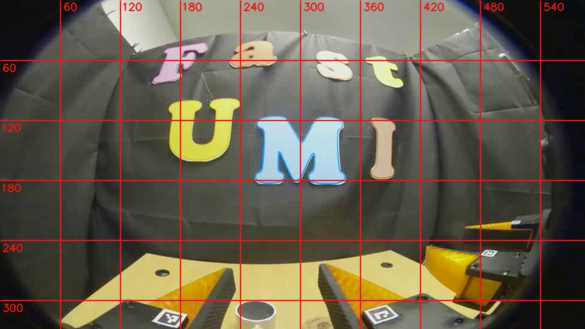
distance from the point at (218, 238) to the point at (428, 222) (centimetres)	85
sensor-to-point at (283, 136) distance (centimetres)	62
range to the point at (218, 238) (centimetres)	54
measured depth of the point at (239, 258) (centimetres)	54
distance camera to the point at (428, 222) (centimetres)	65
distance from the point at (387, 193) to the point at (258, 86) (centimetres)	64
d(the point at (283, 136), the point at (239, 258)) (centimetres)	48
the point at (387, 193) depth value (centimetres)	65
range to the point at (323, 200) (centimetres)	61
